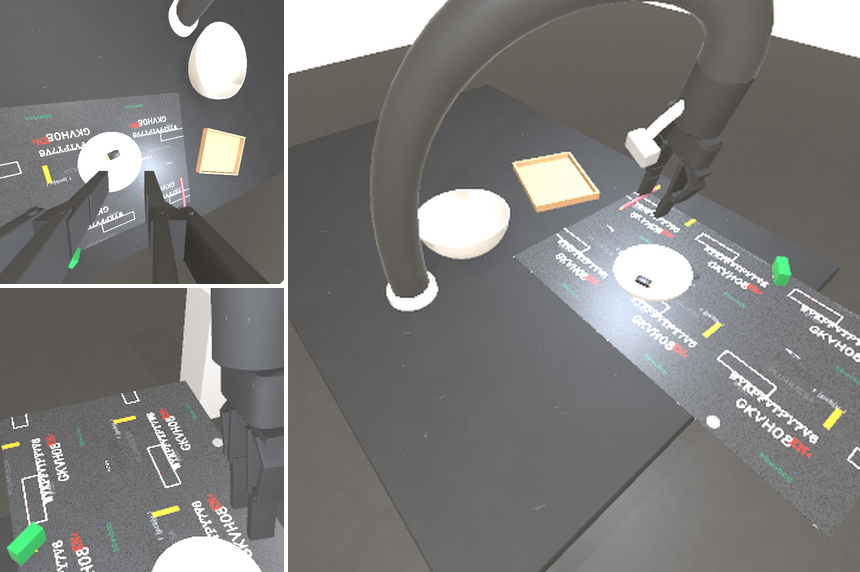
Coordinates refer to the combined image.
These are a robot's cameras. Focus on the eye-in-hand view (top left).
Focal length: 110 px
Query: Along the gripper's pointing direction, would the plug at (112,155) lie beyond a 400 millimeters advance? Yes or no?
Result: No
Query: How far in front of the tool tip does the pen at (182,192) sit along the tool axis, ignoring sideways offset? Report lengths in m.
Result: 0.239 meters
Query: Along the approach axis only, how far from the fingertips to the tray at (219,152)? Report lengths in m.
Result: 0.305 meters
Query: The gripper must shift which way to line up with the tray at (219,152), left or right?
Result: Right
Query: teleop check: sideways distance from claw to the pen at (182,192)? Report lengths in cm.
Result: Right 15.9 centimeters
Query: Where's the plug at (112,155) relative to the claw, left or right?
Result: Left
